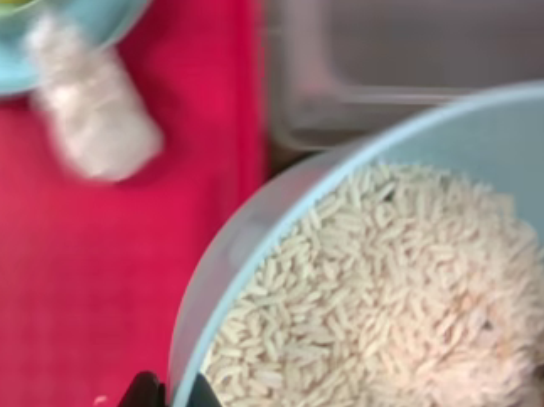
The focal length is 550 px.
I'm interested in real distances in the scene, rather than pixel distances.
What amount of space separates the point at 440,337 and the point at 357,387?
22 mm

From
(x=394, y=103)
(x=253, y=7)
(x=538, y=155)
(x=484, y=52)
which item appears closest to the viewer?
(x=538, y=155)

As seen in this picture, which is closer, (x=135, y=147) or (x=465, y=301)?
(x=465, y=301)

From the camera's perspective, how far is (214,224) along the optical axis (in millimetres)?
292

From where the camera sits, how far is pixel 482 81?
1.075 feet

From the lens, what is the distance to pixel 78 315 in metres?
0.274

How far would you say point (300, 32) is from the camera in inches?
8.40

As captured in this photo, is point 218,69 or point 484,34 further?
point 484,34

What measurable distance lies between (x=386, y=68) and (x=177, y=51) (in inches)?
4.58

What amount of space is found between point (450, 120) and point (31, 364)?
0.246 meters

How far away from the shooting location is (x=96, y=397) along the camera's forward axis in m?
0.273

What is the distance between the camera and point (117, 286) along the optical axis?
0.916ft

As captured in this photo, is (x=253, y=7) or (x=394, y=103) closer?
(x=394, y=103)

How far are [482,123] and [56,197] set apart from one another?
22.5 centimetres

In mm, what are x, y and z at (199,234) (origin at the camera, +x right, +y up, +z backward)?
(-39, -17, -290)

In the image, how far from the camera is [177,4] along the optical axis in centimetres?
30.0

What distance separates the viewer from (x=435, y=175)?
0.435 ft

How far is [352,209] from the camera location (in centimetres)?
12.6

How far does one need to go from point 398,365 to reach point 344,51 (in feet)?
0.722

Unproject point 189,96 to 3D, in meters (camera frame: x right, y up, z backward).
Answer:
(-0.046, 0.059, -0.296)

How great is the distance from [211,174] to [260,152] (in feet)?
0.095

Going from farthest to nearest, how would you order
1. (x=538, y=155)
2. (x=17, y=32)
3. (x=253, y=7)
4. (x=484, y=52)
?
(x=484, y=52) → (x=253, y=7) → (x=17, y=32) → (x=538, y=155)

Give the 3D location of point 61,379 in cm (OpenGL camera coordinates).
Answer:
(-10.9, -9.2, -27.0)
